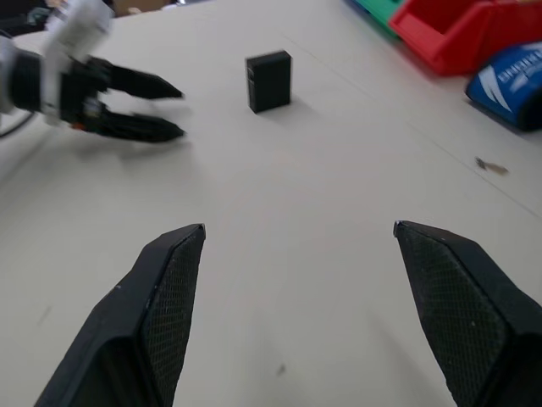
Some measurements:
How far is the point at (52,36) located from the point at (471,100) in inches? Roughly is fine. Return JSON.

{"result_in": 16}

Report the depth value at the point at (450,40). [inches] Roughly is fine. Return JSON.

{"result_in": 14}

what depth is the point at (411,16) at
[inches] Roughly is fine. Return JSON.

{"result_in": 16}

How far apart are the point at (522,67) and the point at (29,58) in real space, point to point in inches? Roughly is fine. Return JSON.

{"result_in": 17}

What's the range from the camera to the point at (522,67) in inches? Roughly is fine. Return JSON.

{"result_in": 12}

